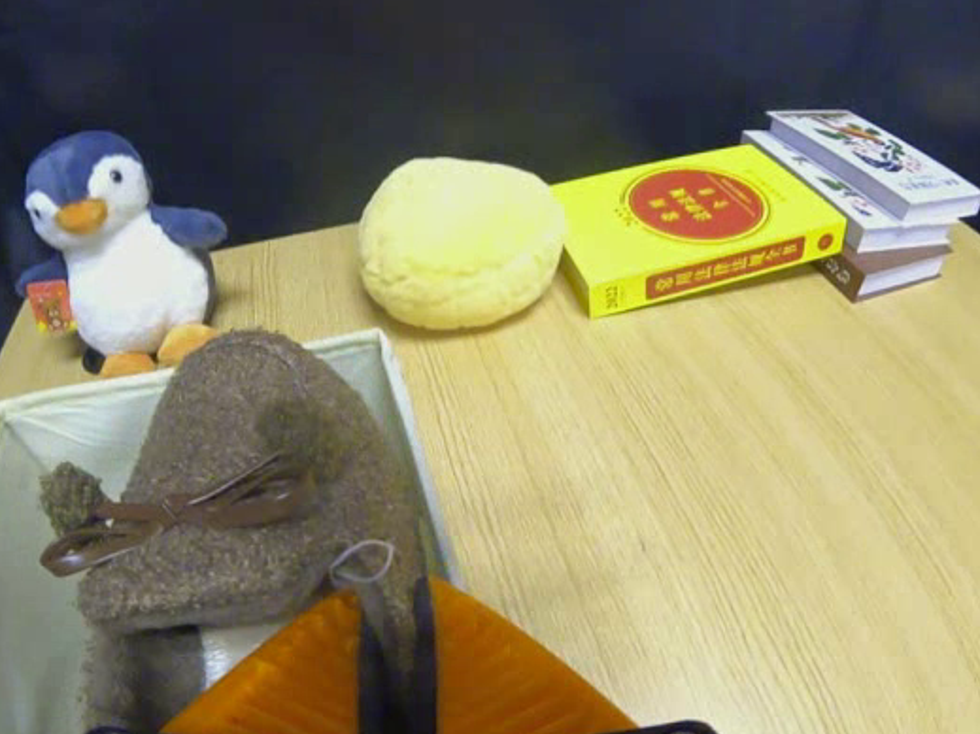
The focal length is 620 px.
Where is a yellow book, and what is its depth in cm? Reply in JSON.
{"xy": [697, 221], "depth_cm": 50.7}
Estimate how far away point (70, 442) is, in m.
0.259
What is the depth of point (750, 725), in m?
0.213
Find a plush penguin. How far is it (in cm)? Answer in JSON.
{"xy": [135, 268], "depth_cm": 45.4}
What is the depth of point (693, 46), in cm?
63.1
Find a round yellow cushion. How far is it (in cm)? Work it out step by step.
Location: (463, 227)
Opposite edges: (359, 243), (561, 243)
Span in the image = 561 - 359 = 202 px
Physical span: about 15.7 cm
Depth = focal length * physical span / span in the image = 620 * 15.7 / 202 = 48.2 cm
